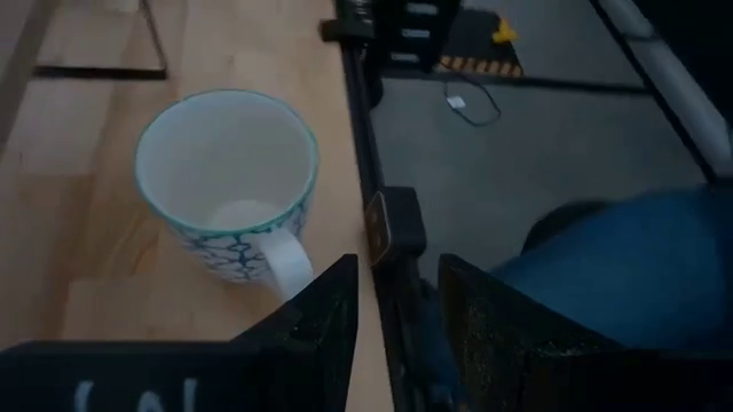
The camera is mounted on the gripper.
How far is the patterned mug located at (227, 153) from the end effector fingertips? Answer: Roughly 151 millimetres
